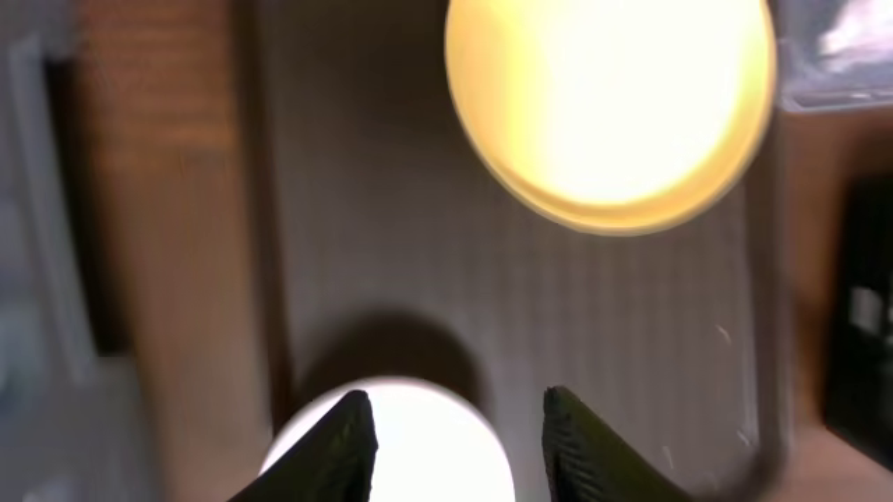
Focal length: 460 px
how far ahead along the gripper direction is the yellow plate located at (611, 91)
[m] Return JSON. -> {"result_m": 0.199}
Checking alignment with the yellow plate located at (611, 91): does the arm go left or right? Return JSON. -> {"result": "right"}
